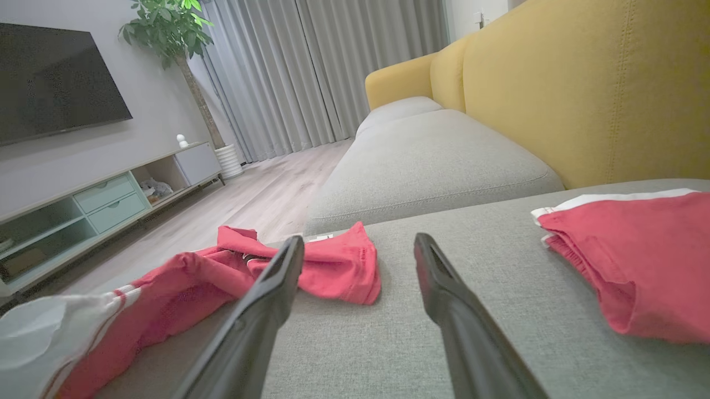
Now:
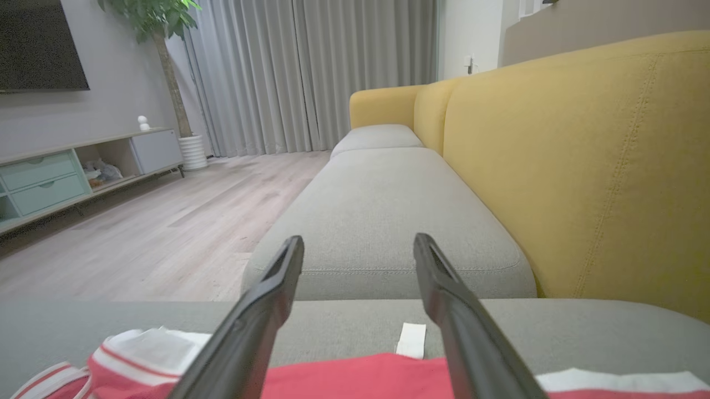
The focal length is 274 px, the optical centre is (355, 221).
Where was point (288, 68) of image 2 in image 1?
[301, 65]
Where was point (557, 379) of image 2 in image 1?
[570, 202]
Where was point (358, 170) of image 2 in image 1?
[385, 136]
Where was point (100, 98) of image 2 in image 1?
[142, 125]
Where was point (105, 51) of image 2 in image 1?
[139, 81]
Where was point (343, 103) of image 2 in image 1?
[359, 90]
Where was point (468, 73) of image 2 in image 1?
[480, 28]
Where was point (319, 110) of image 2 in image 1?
[337, 100]
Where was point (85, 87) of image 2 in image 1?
[129, 117]
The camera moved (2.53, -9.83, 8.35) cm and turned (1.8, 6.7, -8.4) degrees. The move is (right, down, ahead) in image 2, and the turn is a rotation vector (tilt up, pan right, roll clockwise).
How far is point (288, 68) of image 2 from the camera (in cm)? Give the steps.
Match in image 1: (301, 65)
Lens distortion: small
With the camera's turn undone = (301, 65) rotated by (-1.8, -6.7, 8.4) degrees = (291, 64)
Disparity in y = 64 - 68 = -4 px, too small to triangulate
Estimated depth ≈ 321.2 cm
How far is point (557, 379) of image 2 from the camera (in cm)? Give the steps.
Match in image 1: (570, 202)
Lens distortion: small
With the camera's turn undone = (570, 202) rotated by (-1.8, -6.7, 8.4) degrees = (522, 239)
Disparity in y = 239 - 379 = -140 px
Pixels from centre = 239 - 221 = 18 px
Depth = (focal length * move down - pixels from centre * move ahead) / disparity = (274 * (-9.83) - 18 * 8.35) / (-140) = (-2693.42 - 150.3) / (-140) = -2843.72 / (-140) = 20.3 cm
